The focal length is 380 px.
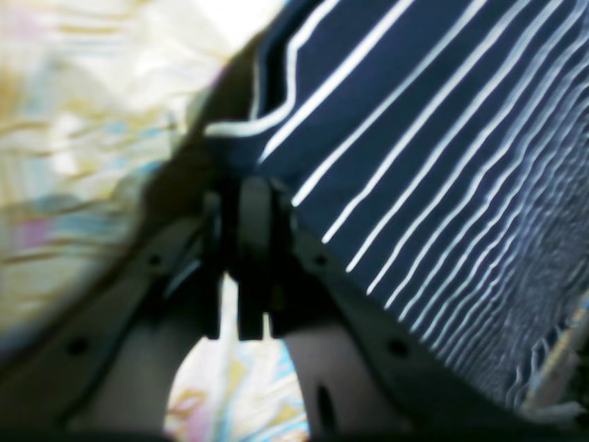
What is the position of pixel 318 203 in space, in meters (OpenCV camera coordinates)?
(0.008, -0.007, 0.145)

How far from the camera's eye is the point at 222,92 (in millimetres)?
105

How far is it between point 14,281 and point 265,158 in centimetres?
7.6

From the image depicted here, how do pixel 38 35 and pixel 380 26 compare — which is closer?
pixel 38 35

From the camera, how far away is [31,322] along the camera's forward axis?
0.087 metres

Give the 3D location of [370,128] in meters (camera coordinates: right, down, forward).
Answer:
(0.029, -0.036, 0.152)

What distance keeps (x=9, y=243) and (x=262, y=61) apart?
0.082 metres

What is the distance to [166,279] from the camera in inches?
3.02

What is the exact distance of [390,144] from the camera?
164mm

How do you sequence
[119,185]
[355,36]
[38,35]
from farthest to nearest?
[355,36] > [119,185] > [38,35]

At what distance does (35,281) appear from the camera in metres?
0.085

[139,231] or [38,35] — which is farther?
[139,231]

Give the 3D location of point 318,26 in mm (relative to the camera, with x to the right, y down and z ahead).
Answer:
(7, -60, 118)

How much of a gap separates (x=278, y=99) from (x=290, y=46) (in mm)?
16

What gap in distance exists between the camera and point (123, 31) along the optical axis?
3.26 inches

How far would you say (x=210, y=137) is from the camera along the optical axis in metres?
0.106

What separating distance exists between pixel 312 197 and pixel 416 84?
0.067 m

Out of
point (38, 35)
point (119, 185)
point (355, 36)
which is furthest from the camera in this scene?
point (355, 36)

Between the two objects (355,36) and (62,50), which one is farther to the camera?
(355,36)

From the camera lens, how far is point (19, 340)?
86 millimetres

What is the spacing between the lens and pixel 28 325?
0.086m
